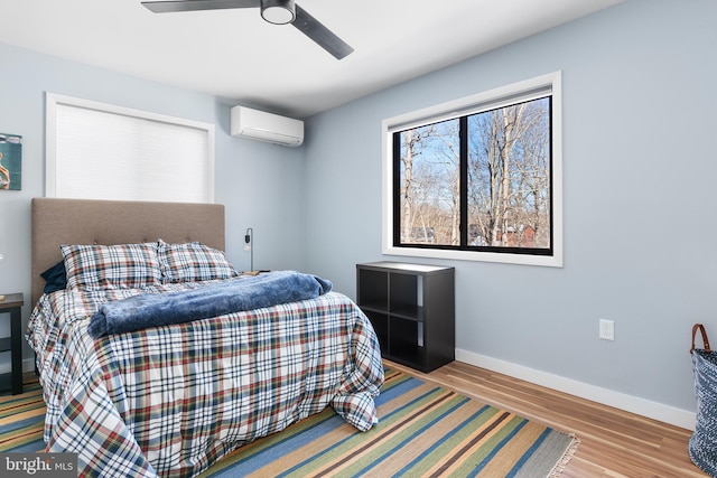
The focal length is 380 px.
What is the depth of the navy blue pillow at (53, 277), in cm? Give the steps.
Edge pixels: (57, 263), (63, 289)
Physical size ≈ 19.3 cm
Size in the image = √((63 − 57)² + (289 − 263)²) = 27 px
Depth = focal length × physical size ÷ size in the image = 380 × 19.3 ÷ 27 = 271.6 cm
